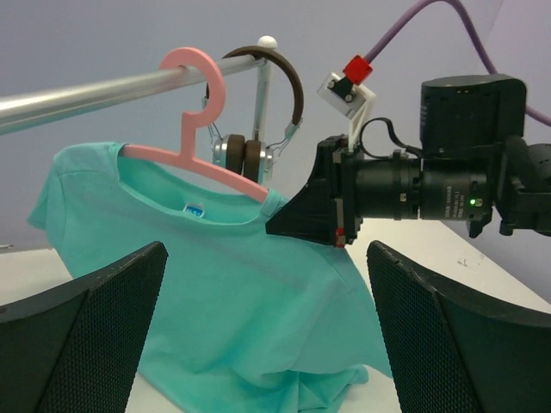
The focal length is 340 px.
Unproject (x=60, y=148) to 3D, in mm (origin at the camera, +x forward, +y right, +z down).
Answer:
(635, -421, -116)

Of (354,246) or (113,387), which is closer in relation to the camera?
(113,387)

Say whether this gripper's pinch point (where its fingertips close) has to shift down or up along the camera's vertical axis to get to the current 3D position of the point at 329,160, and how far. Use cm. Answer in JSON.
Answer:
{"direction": "up", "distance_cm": 6.8}

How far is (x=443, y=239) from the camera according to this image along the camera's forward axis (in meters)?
0.927

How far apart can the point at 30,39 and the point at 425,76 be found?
33.56 inches

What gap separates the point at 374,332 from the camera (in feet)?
1.280

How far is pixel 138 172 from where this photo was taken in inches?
15.64

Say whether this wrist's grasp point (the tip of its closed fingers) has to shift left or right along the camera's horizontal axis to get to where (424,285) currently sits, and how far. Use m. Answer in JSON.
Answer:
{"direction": "right", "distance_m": 0.049}

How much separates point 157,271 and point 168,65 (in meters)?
0.256

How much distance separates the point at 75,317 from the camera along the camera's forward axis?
84 mm

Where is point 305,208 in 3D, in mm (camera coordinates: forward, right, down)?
(333, 24, -1)

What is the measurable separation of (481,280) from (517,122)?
0.665 meters

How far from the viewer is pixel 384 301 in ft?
0.420

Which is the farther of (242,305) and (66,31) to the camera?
(66,31)

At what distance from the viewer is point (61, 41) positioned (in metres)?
0.554

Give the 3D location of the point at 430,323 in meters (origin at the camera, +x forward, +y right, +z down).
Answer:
(0.090, 0.041, 0.031)

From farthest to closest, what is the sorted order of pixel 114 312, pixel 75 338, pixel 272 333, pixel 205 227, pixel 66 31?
pixel 66 31, pixel 272 333, pixel 205 227, pixel 114 312, pixel 75 338

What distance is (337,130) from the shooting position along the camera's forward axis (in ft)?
2.798

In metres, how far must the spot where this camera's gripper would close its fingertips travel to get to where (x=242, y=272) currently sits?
0.254

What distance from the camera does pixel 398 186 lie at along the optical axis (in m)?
0.288

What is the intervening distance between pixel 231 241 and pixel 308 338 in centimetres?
14.8

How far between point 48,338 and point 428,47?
96.3 cm

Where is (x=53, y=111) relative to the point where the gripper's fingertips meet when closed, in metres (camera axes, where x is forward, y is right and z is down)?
(0.076, -0.146, -0.091)

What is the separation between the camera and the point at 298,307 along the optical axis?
38.2 cm

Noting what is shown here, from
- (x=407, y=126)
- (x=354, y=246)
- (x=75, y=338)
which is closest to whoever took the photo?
(x=75, y=338)

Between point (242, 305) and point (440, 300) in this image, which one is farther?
point (242, 305)

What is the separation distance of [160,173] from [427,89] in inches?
11.66
